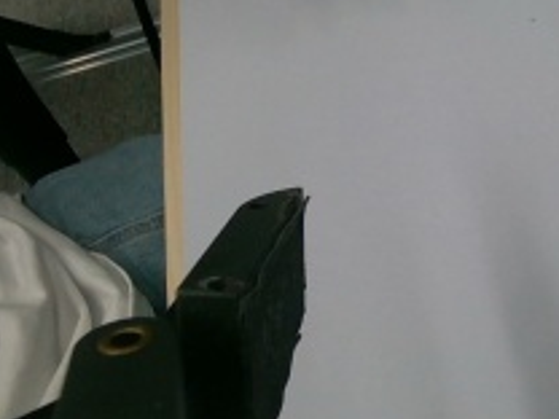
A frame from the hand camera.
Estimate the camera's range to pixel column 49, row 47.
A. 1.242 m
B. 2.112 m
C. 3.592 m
A.
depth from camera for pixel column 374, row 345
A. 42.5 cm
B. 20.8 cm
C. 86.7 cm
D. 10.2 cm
B.
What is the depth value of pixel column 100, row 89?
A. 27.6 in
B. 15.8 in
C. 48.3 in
C.
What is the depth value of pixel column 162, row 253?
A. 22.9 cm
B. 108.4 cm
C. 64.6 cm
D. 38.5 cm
D.
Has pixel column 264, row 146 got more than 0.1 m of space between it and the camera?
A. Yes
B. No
A.
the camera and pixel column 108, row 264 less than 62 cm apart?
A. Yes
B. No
A.
